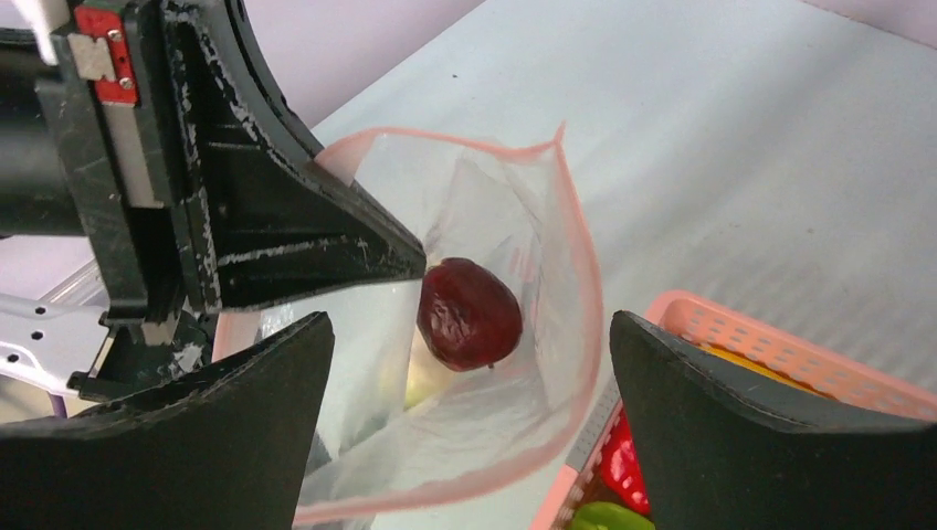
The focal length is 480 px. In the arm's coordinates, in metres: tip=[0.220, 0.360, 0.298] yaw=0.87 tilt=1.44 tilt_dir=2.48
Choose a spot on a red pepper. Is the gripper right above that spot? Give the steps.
Red pepper: at (622, 477)
Where the gripper would land: (564, 462)
Gap right in the picture ≈ 0.042 m
Gap up in the picture ≈ -0.018 m
Picture right, in the arm's axes = (cos(yaw), sin(yaw)) = (cos(0.87), sin(0.87)) = (0.645, 0.764)
Picture up, in the arm's axes = (-sin(yaw), cos(yaw)) = (-0.764, 0.645)
Move = gap right * picture right + gap up * picture up = 0.042 * (0.645, 0.764) + (-0.018) * (-0.764, 0.645) = (0.041, 0.020) m
Goal = tip + move = (0.220, 0.360) + (0.041, 0.020) = (0.261, 0.380) m
Length of the move = sqrt(0.041^2 + 0.020^2) = 0.046 m
Lined up (within 0.02 m)? 0.046 >= 0.02, so no
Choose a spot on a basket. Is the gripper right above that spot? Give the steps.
Basket: at (684, 314)
Where the gripper would land: (564, 462)
Gap right in the picture ≈ 0.102 m
Gap up in the picture ≈ 0.086 m
Picture right, in the arm's axes = (cos(yaw), sin(yaw)) = (cos(0.87), sin(0.87)) = (0.645, 0.764)
Picture up, in the arm's axes = (-sin(yaw), cos(yaw)) = (-0.764, 0.645)
Move = gap right * picture right + gap up * picture up = 0.102 * (0.645, 0.764) + 0.086 * (-0.764, 0.645) = (0.000, 0.133) m
Goal = tip + move = (0.220, 0.360) + (0.000, 0.133) = (0.220, 0.493) m
Length of the move = sqrt(0.000^2 + 0.133^2) = 0.133 m
Lined up (within 0.02 m)? 0.133 >= 0.02, so no
